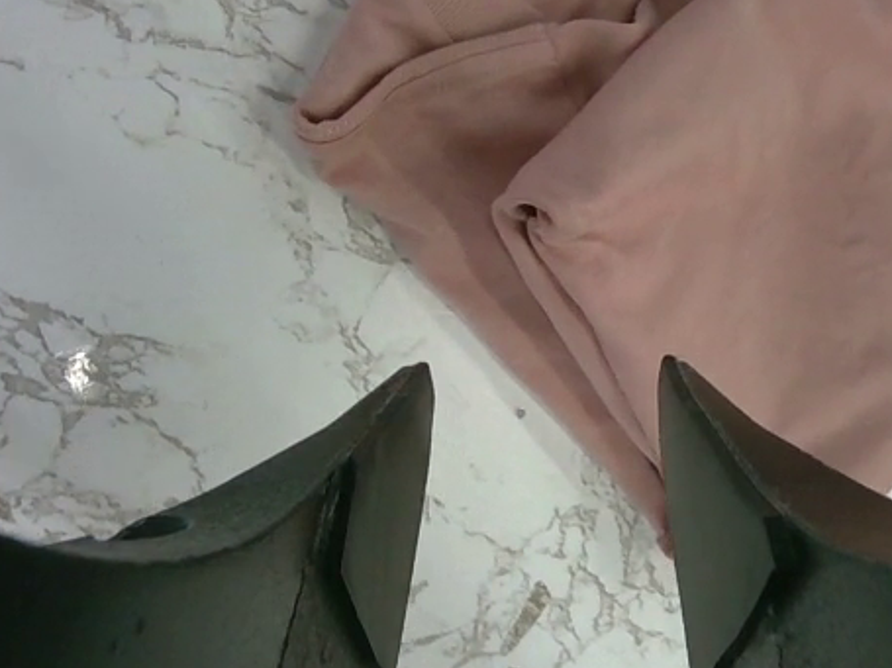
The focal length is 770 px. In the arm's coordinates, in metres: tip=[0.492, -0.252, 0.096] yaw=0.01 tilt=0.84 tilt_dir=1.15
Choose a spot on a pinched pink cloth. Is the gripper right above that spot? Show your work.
Pinched pink cloth: pixel (706, 91)
Going straight down, the gripper lands at: (429, 318)
Gap right in the picture ≈ 0.067 m
Gap up in the picture ≈ 0.062 m
Picture right, in the arm's axes = (cos(yaw), sin(yaw)) = (cos(0.01), sin(0.01)) = (1.000, 0.010)
Picture up, in the arm's axes = (-sin(yaw), cos(yaw)) = (-0.010, 1.000)
Move = gap right × picture right + gap up × picture up = 0.067 × (1.000, 0.010) + 0.062 × (-0.010, 1.000) = (0.066, 0.063) m
Target = tip + move = (0.492, -0.252) + (0.066, 0.063) = (0.558, -0.189) m
Length of the move = √(0.066² + 0.063²) = 0.091 m
Lined up (within 0.02 m)? 0.091 ≥ 0.02, so no
